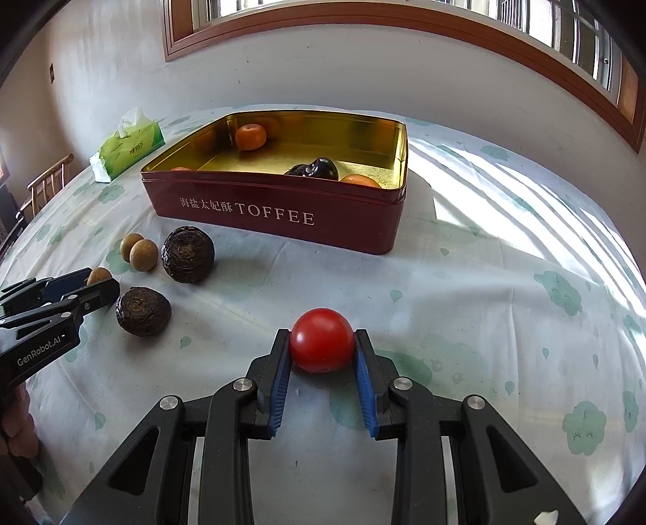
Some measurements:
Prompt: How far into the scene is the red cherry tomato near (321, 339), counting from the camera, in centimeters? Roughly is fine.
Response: 10

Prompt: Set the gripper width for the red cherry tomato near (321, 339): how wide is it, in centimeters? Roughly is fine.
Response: 3

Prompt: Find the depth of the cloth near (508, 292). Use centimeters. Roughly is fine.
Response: 15

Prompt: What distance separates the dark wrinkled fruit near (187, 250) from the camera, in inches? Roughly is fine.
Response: 6

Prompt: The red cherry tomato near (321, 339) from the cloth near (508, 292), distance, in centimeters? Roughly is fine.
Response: 15

